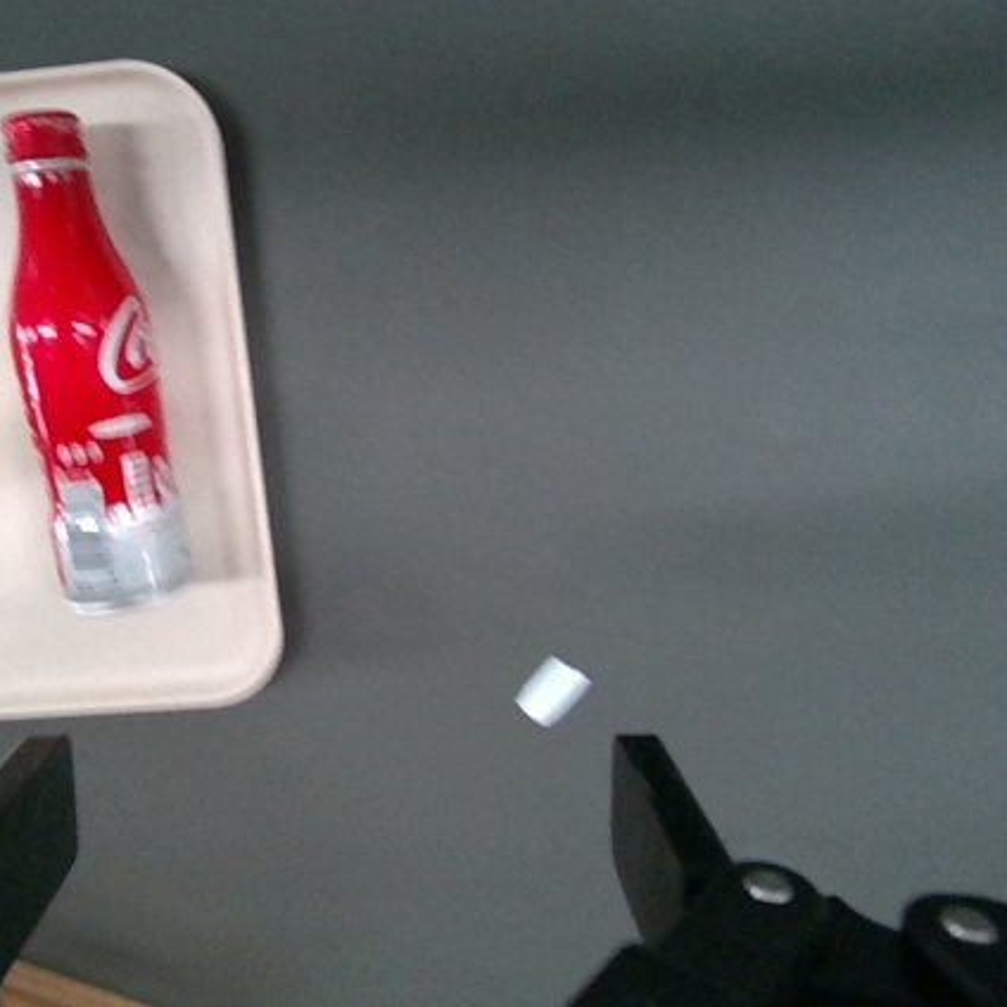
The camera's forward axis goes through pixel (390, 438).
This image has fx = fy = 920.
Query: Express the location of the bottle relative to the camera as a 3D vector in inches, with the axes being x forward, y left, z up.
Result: [12.7, 4.3, 1.3]
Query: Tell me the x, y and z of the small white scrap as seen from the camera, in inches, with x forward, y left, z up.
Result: [15.9, -2.8, -4.4]
